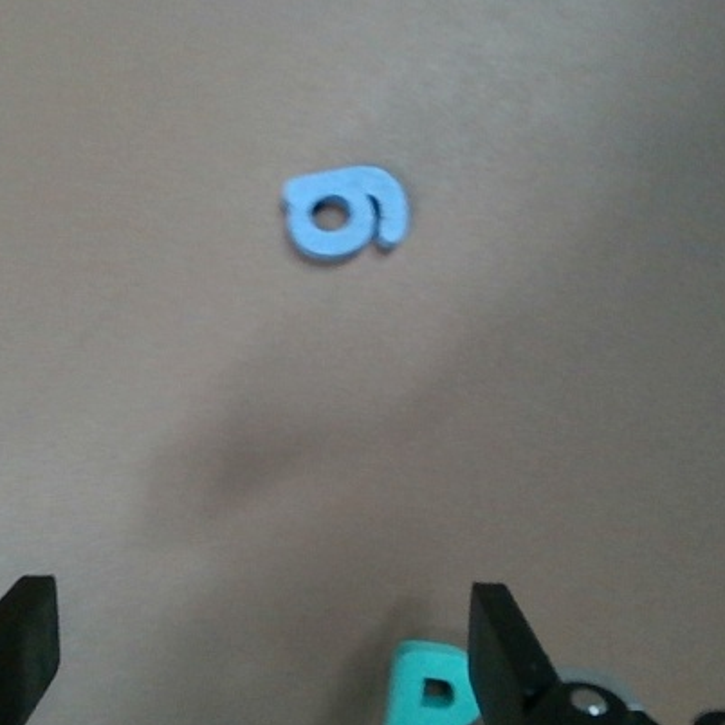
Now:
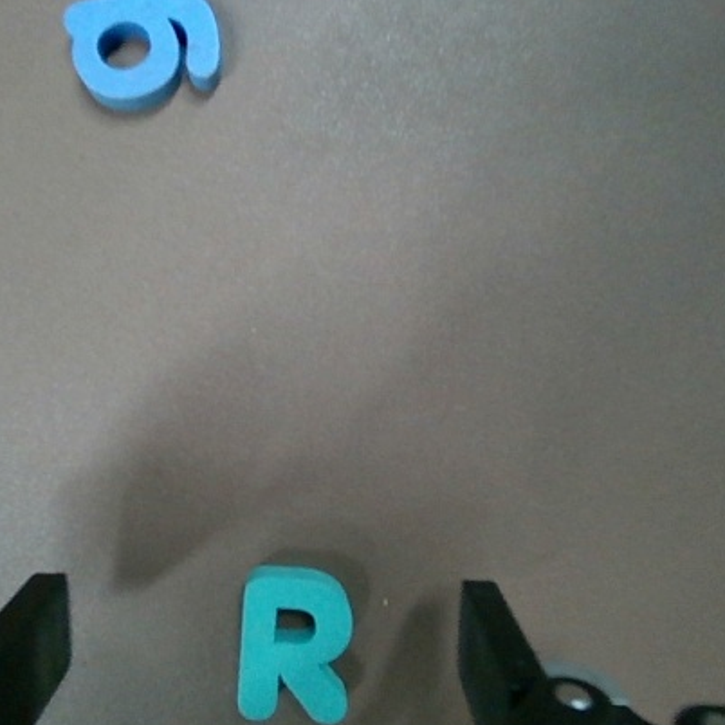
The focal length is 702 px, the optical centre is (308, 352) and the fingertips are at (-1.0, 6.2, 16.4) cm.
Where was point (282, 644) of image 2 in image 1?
[426, 708]
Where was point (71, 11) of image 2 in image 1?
[290, 184]
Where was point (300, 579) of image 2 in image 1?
[444, 654]
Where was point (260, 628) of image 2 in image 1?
[408, 694]
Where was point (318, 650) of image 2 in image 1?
[456, 715]
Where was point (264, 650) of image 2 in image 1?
[410, 712]
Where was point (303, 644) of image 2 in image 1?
[444, 710]
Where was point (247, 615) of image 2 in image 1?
[397, 682]
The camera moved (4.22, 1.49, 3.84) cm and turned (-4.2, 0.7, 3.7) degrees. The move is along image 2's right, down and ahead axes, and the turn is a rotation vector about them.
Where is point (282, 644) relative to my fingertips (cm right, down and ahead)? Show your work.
In image 1: (426, 708)
Lens distortion: small
Corrected for the turn = (426, 708) rotated by (4.2, -0.7, -3.7) degrees = (434, 637)
Parallax in x = 434 - 282 = 152 px
Pixels from centre = 434 - 308 = 126 px
Depth = (focal length * move right - pixels from centre * move ahead) / parallax = (702 * 4.22 - 126 * 3.84) / 152 = (2962.44 - 483.84) / 152 = 2478.6 / 152 = 16.3 cm
Right of the camera = (x - centre x) * depth / focal length = (282 - 308) * 16.3 / 702 = -0.6 cm
Down from the camera = (y - centre y) * depth / focal length = (644 - 352) * 16.3 / 702 = 6.8 cm
Offset = (right, down, depth) - fingertips = (-0.6, 6.8, 16.3) - (-1.0, 6.2, 16.4) = (0.4, 0.6, -0.1) cm
Between the fingers? yes
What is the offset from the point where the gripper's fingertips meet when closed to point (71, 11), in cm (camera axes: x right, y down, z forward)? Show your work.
In image 1: (290, 184)
Lens distortion: small
Corrected for the turn = (290, 184) rotated by (4.2, -0.7, -3.7) degrees = (268, 130)
Parallax in x = 268 - 71 = 197 px
Pixels from centre = 268 - 308 = -40 px
Depth = (focal length * move right - pixels from centre * move ahead) / parallax = (702 * 4.22 - (-40) * 3.84) / 197 = (2962.44 - (-153.6)) / 197 = 3116.04 / 197 = 15.8 cm
Right of the camera = (x - centre x) * depth / focal length = (71 - 308) * 15.8 / 702 = -5.3 cm
Down from the camera = (y - centre y) * depth / focal length = (11 - 352) * 15.8 / 702 = -7.7 cm
Offset = (right, down, depth) - fingertips = (-5.3, -7.7, 15.8) - (-1.0, 6.2, 16.4) = (-4.3, -13.9, -0.6) cm
Between the fingers? no
